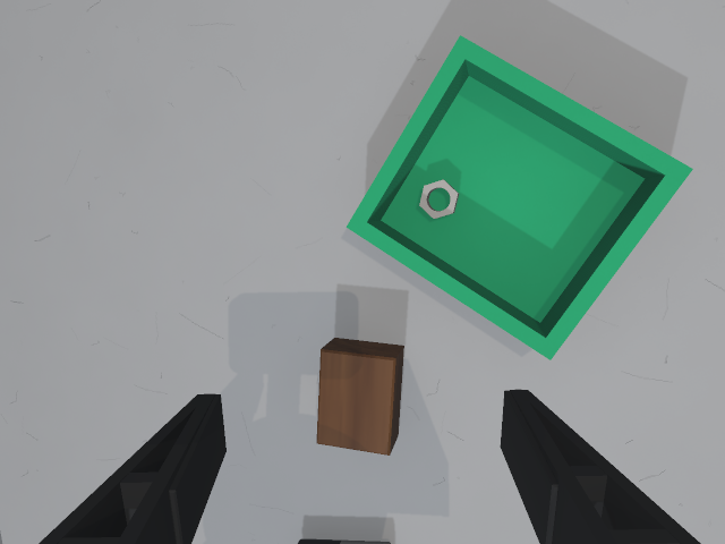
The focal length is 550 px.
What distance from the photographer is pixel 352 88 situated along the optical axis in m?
0.266

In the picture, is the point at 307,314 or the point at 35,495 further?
the point at 35,495

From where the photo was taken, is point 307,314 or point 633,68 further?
point 307,314

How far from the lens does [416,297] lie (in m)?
0.271

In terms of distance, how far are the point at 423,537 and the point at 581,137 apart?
21.3cm

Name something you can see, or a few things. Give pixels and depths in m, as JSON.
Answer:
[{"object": "nut", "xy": [426, 198], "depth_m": 0.253}, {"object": "tray", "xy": [515, 196], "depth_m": 0.251}, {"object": "block", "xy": [359, 394], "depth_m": 0.257}]

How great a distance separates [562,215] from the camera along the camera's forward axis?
24.8 cm

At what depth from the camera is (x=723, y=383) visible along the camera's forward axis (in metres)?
0.243

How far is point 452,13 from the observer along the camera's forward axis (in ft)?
0.824

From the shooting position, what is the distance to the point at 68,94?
304mm

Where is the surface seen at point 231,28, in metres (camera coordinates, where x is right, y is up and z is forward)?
(-0.066, 0.123, 0.277)

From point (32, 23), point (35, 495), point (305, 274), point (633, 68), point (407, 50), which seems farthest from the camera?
point (35, 495)

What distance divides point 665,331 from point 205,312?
0.753ft

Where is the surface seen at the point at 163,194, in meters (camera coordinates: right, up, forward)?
(-0.108, 0.042, 0.298)

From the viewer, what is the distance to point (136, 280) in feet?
1.011

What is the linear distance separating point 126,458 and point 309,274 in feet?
0.534

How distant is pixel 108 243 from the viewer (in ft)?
1.016

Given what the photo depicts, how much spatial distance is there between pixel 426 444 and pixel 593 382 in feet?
0.285
